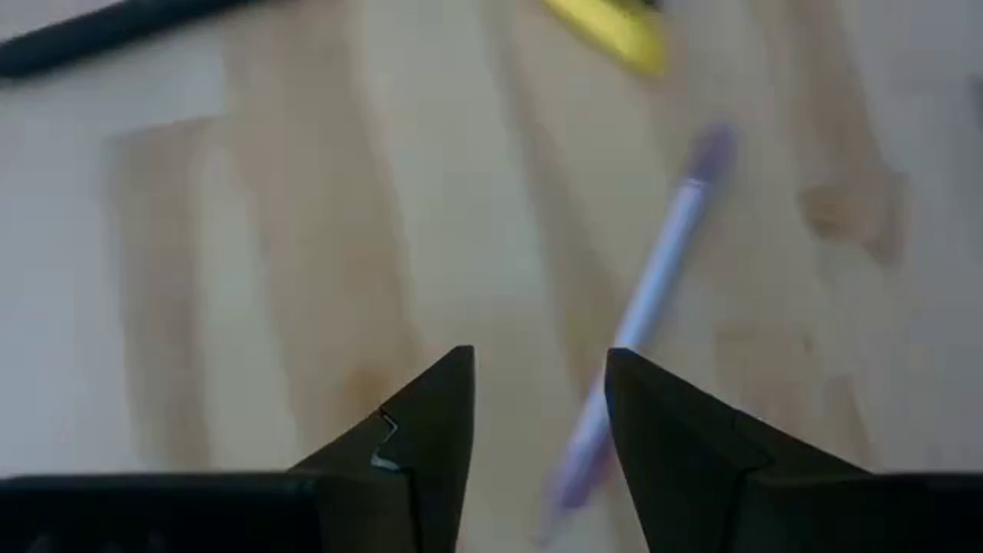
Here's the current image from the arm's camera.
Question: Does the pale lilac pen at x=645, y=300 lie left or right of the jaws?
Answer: My answer: right.

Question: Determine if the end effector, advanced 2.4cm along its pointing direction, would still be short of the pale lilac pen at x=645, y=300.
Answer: yep

